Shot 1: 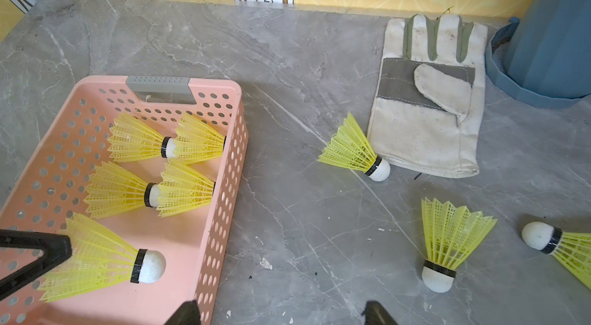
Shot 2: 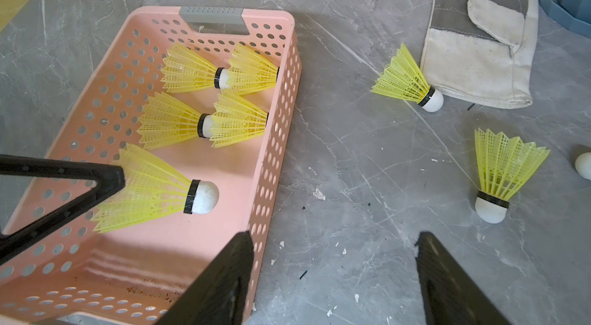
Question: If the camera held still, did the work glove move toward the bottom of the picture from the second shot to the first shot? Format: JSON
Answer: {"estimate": "yes"}

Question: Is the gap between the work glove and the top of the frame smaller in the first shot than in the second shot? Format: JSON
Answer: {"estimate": "no"}

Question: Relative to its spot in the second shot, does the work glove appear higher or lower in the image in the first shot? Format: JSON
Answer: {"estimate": "lower"}

